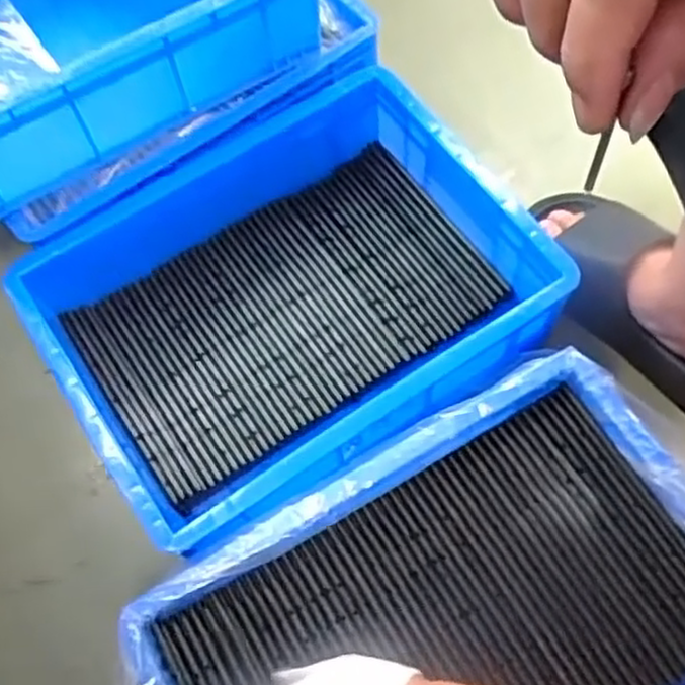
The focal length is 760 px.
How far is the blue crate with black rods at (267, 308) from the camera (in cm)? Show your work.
Edge pixels: (96, 453), (520, 206)
Physical span ≈ 44.9 cm
Span in the image = sqrt((520 - 96)^2 + (453 - 206)^2) = 491 px
Depth = focal length * physical span / span in the image = 760 * 44.9 / 491 = 69.5 cm
